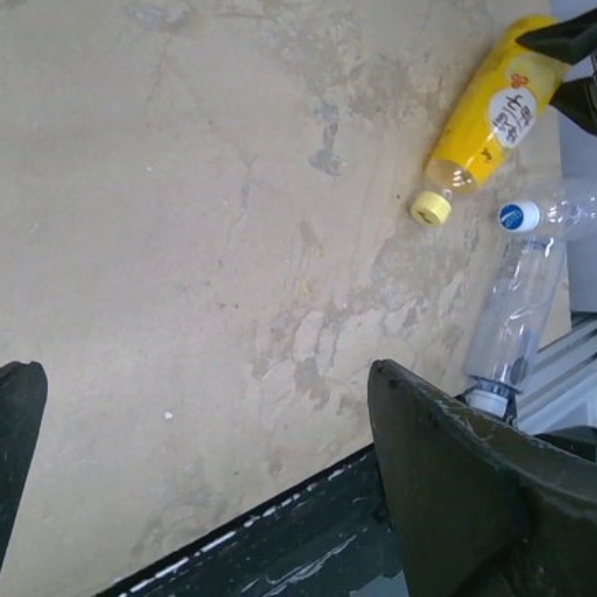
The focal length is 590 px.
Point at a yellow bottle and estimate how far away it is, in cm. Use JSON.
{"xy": [517, 78], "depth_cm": 51.1}
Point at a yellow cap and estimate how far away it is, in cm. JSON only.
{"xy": [432, 206], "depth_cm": 51.6}
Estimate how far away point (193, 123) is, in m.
0.396
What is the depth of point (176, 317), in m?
0.399
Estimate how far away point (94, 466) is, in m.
0.373
